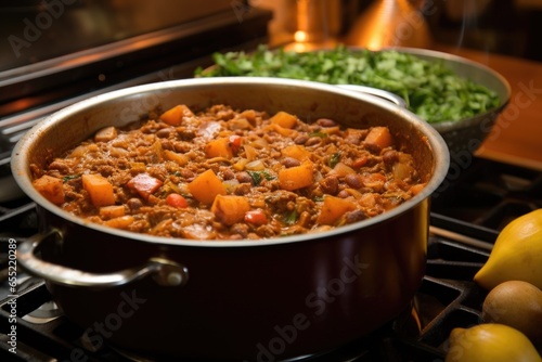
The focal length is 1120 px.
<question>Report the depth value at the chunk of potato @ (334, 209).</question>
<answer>approx. 72.1 cm</answer>
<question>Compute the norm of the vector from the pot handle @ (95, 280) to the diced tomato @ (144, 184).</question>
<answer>approx. 15.1 cm</answer>
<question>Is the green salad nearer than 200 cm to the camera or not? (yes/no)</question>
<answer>yes</answer>
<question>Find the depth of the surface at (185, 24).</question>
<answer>approx. 111.8 cm</answer>
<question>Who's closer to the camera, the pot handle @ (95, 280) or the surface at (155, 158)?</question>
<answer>the pot handle @ (95, 280)</answer>
